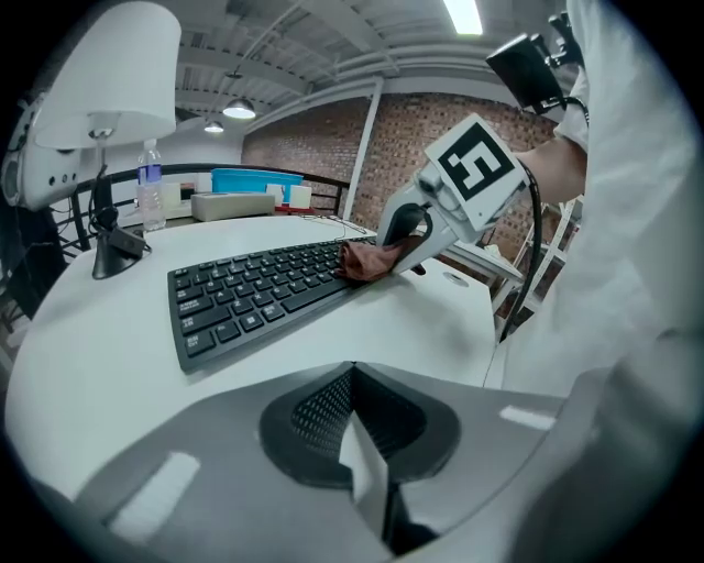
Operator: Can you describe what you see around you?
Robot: A white table holds a black keyboard, a lamp and a plastic bottle, and a gripper with a black-and-white square marker is holding a reddish-brown cloth against the keyboard. A person in white is on the right. Behind the table are a brick wall, a blue container and hanging ceiling lights.
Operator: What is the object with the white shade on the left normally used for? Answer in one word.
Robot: Lighting
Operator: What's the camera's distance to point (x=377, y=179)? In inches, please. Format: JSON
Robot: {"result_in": 79.4}
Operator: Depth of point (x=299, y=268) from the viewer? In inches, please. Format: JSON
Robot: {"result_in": 7.8}
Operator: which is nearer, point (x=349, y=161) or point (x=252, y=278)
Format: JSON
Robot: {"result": "point (x=252, y=278)"}
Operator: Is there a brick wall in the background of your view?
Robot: Yes, there is a brick wall in the background.
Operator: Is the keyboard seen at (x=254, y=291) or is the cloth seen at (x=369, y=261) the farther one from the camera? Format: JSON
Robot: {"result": "cloth"}
